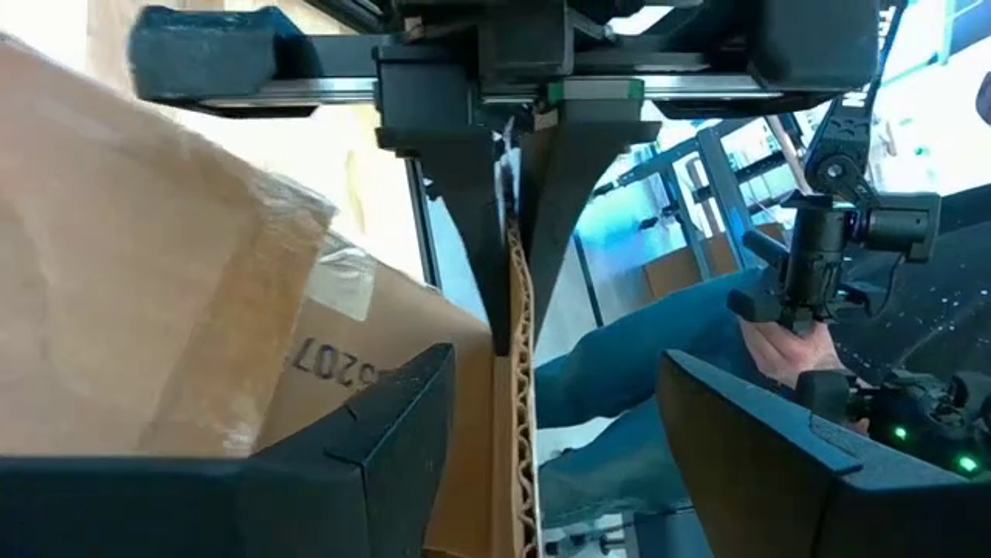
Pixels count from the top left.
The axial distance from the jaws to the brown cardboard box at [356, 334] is 78 millimeters.
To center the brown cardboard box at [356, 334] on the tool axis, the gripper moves 65 millimeters left and 28 millimeters down.
